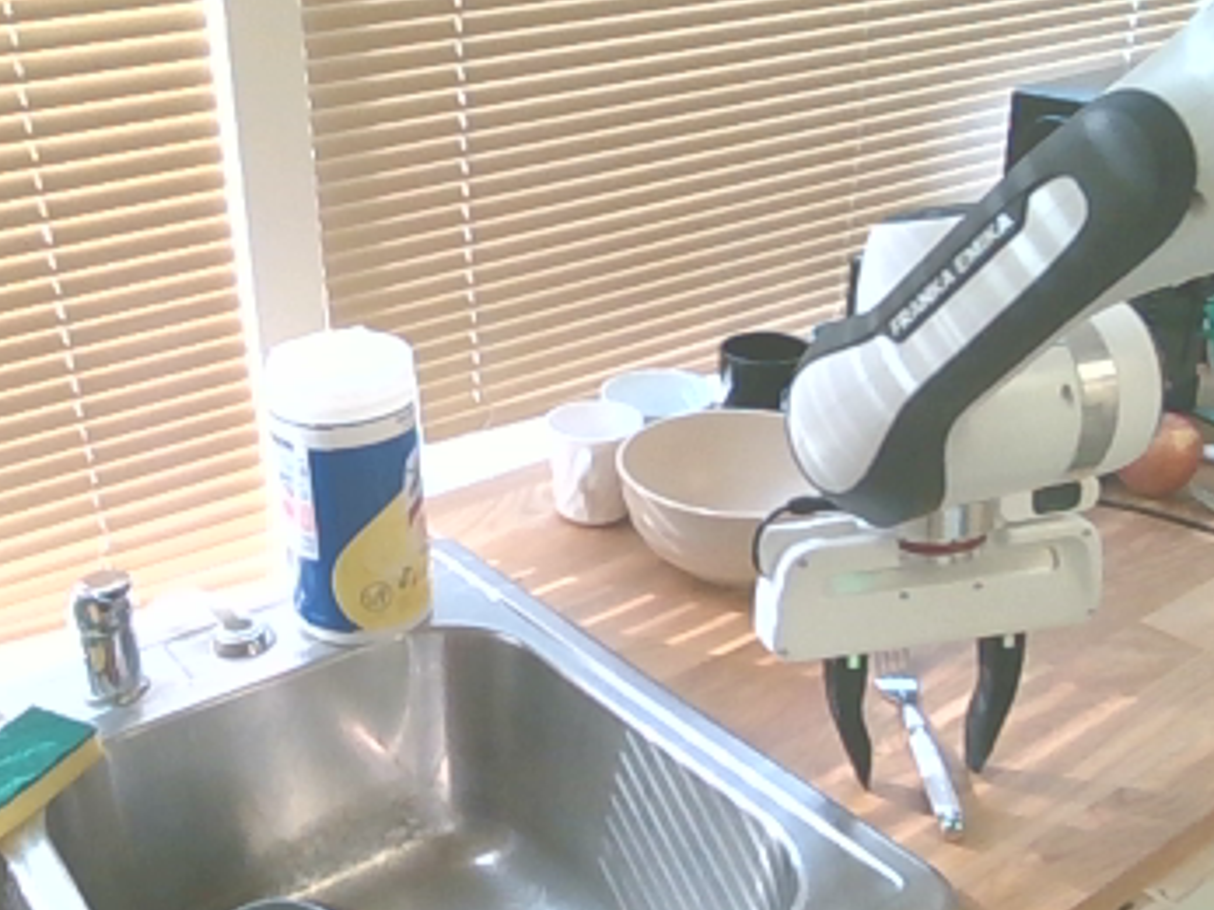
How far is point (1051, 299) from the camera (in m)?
0.522
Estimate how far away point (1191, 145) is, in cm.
47.7
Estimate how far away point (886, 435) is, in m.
0.608
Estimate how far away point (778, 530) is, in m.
0.784
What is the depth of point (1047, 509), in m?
0.762
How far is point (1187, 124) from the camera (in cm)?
47.8
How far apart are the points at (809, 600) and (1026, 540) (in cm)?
12.6
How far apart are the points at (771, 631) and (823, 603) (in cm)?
3.4
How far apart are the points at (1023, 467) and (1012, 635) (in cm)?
21.5
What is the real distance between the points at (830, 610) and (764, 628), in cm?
3.8
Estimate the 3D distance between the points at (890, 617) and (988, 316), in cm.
29.0
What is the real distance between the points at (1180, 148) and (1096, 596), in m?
0.395
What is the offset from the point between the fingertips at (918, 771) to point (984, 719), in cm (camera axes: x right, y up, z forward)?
3.5, 3.5, -1.4
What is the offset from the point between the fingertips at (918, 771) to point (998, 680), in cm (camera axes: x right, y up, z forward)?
3.8, 6.1, -2.9
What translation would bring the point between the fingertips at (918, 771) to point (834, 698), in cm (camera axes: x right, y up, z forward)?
-6.0, 5.0, -2.7
